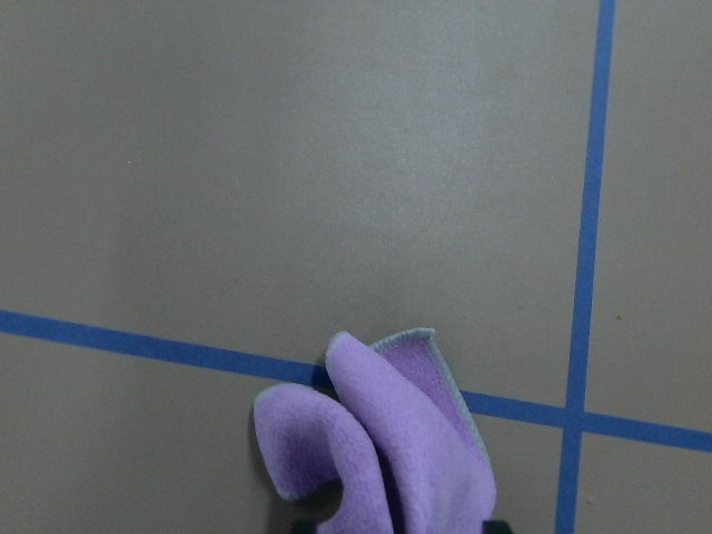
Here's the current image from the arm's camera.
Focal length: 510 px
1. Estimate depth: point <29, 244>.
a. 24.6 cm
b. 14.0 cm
a
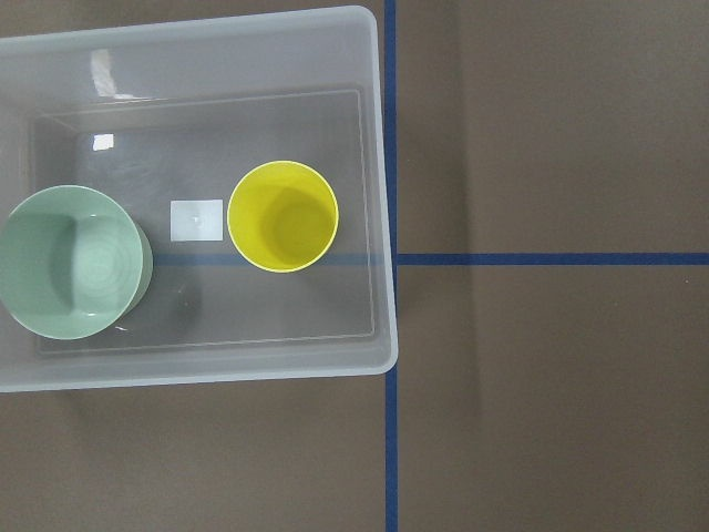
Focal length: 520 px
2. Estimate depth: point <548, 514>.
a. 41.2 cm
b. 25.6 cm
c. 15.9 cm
a
